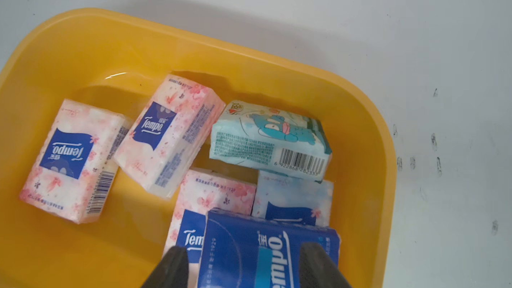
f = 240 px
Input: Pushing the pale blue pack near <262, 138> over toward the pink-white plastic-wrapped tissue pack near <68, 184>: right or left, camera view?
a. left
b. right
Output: a
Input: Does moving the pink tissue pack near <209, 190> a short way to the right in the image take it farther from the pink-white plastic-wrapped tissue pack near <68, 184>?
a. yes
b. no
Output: a
